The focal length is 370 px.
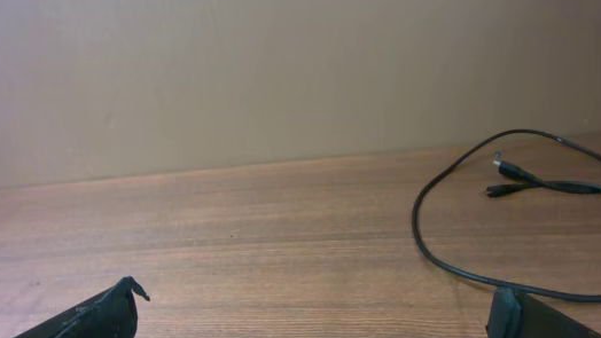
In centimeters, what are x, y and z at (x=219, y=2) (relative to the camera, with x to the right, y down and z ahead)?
(-12.0, -24.8, 55.8)

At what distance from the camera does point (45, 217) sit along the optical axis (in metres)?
0.621

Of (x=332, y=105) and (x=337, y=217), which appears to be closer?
(x=337, y=217)

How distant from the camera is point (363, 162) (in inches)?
23.54

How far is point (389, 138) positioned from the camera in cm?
61.2

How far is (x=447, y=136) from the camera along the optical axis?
59.6 cm

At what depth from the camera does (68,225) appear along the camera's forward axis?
1.905 ft

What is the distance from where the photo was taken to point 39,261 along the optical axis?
1.636 ft

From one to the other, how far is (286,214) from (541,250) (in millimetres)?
294

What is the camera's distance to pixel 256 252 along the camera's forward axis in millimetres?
432

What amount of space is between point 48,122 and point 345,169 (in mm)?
546

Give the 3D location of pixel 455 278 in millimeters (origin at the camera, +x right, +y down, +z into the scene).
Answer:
(146, 103, 340)

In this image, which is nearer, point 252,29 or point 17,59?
point 252,29

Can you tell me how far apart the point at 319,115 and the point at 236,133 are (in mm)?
148

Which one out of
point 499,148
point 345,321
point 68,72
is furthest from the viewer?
point 68,72

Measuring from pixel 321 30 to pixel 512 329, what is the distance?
1.736 ft

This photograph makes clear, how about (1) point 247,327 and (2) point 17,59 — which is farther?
(2) point 17,59

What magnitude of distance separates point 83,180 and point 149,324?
1.597ft

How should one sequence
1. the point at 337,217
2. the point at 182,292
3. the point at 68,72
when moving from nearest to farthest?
the point at 182,292, the point at 337,217, the point at 68,72

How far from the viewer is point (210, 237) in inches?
18.78

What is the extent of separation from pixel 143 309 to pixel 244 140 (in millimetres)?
339

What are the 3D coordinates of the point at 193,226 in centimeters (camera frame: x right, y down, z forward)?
(-14.4, 7.8, 51.1)

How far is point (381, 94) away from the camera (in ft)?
1.910
